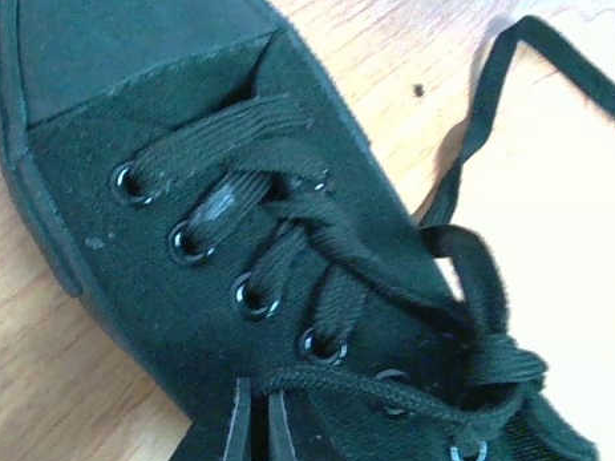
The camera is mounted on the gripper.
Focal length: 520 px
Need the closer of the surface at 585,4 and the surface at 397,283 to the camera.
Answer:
The surface at 397,283 is closest.
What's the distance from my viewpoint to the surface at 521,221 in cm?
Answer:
Estimated at 20.6cm.
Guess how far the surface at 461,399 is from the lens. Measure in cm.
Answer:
Maybe 9.9cm.
